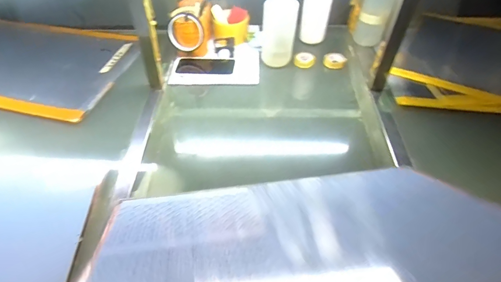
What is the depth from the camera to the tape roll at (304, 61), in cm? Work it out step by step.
Edge pixels: (293, 60), (316, 60)
Real size across the view ≈ 5.6 cm
Apparent size = 316 - 293 = 23 px
Focal length ≈ 330 px
Depth = focal length · real size / apparent size = 330 · 5.6 / 23 = 80.3 cm
